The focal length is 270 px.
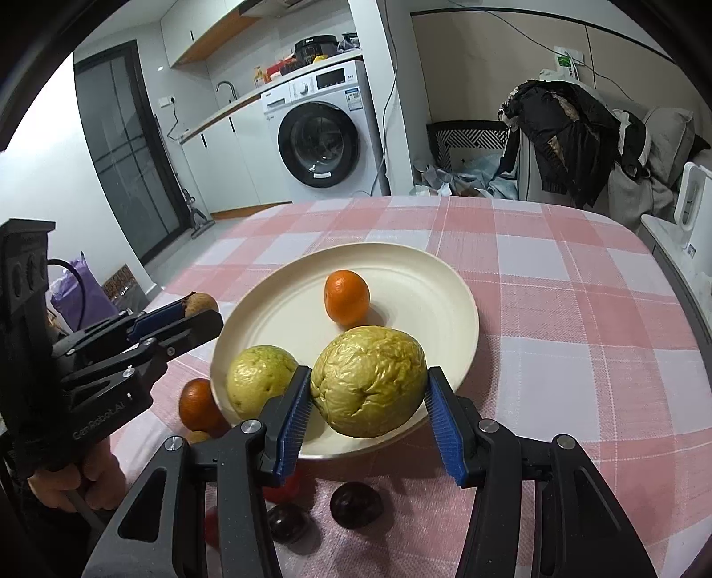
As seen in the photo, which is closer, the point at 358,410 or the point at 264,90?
the point at 358,410

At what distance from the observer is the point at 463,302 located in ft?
0.588

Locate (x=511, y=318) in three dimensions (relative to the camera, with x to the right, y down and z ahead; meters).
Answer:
(0.110, 0.007, 0.188)

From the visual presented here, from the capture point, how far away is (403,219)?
34.3 centimetres

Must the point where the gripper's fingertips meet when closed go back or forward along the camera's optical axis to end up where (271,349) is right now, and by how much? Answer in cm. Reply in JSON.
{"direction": "forward", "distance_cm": 2.2}

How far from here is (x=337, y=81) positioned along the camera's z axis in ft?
3.046

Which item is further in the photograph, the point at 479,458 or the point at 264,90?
the point at 264,90

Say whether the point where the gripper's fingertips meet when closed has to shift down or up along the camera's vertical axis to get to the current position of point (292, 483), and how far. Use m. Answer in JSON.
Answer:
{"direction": "down", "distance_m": 0.054}

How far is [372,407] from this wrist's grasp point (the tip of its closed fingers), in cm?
3.8

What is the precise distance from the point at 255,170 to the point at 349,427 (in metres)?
2.024

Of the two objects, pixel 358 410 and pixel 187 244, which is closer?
pixel 358 410

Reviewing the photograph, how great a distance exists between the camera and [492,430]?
7.1 centimetres

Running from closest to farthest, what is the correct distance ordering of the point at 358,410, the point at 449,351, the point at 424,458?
the point at 358,410 < the point at 424,458 < the point at 449,351

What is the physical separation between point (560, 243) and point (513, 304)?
128 millimetres

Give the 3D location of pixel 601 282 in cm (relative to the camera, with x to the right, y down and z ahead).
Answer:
(22.4, -2.5, 18.9)

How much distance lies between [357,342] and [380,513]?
86mm

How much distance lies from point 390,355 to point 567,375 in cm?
13.4

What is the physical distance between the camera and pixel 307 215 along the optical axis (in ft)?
1.406

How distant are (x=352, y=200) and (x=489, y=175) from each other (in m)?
1.295

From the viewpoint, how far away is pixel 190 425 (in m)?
0.146

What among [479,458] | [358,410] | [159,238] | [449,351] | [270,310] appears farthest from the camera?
[159,238]

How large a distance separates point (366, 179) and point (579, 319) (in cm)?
128.2

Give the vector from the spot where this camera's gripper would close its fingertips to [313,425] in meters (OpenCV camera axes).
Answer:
(-0.035, 0.036, 0.027)

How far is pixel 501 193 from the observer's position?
1239 mm

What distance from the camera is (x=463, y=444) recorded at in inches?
2.66

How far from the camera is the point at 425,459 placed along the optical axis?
0.131 meters

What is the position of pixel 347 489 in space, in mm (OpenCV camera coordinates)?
(-10, 87, 110)
